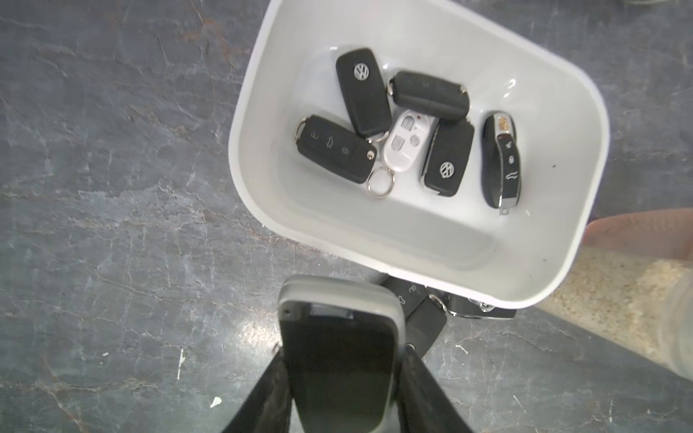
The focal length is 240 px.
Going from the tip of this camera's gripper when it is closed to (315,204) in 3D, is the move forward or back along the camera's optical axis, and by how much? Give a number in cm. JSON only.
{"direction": "forward", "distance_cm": 11.7}

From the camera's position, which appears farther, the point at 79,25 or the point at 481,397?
the point at 481,397

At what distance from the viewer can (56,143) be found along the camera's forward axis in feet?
0.626

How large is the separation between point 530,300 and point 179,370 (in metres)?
0.285

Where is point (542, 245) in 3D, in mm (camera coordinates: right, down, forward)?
(157, 20, 190)

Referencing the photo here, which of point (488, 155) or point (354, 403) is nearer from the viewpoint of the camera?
point (354, 403)

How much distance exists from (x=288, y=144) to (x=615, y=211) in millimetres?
337

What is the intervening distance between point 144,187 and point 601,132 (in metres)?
0.349

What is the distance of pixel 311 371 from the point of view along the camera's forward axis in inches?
3.47

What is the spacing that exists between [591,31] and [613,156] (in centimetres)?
11.7

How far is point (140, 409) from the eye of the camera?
208mm

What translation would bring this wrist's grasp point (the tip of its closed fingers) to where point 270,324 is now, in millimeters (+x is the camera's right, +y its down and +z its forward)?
(-66, 38, 121)

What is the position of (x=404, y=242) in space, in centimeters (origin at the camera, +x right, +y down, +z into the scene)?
(5.6, 2.1, 22.4)

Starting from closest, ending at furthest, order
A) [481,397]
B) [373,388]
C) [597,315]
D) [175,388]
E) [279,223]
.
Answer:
[373,388] → [279,223] → [597,315] → [175,388] → [481,397]

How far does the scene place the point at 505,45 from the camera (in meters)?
0.162

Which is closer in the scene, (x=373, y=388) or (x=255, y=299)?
(x=373, y=388)

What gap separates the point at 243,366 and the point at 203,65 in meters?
0.244

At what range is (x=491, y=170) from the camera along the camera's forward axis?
213 millimetres

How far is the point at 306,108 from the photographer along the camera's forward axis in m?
0.206

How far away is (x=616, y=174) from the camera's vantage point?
24.8 centimetres

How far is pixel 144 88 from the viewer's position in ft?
0.642

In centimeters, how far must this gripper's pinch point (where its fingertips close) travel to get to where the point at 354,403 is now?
1.8

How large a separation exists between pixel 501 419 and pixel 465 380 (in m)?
0.060

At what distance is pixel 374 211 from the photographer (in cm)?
21.9

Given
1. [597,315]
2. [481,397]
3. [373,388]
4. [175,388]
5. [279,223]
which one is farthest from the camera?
[481,397]

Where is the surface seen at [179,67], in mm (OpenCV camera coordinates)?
(-134, -116, 198)

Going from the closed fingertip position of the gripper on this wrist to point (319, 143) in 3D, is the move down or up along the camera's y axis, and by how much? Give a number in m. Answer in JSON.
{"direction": "up", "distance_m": 0.107}
